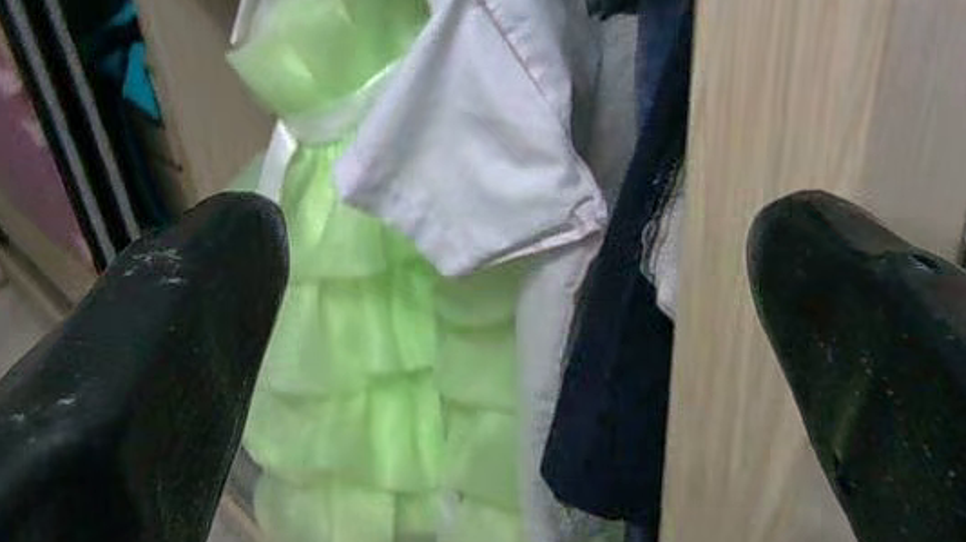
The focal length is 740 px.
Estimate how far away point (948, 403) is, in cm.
6.3
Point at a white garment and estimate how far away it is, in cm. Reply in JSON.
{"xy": [466, 160], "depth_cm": 44.2}
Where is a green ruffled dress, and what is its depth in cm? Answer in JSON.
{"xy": [383, 423], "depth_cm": 64.4}
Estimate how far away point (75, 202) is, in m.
0.806
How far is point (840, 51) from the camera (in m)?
0.165
